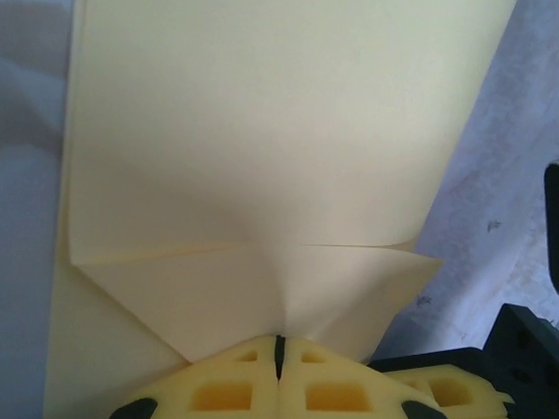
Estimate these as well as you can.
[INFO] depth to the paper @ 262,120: 6.9 cm
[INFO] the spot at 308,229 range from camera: 8.8 cm
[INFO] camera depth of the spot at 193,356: 7.8 cm
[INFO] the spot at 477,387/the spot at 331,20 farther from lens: the spot at 477,387
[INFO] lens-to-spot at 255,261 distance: 8.0 cm
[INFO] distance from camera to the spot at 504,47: 11.9 cm
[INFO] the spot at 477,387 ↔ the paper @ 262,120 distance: 9.6 cm
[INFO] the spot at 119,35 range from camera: 4.9 cm
